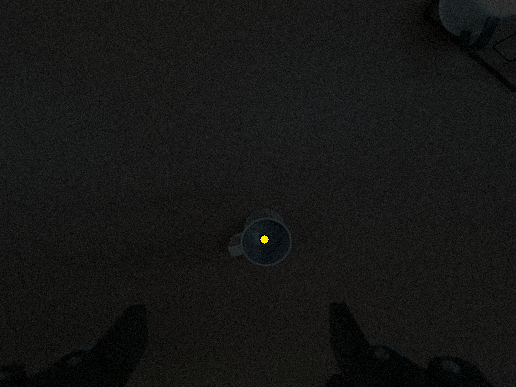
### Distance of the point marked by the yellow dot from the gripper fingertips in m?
approximately 0.442 m

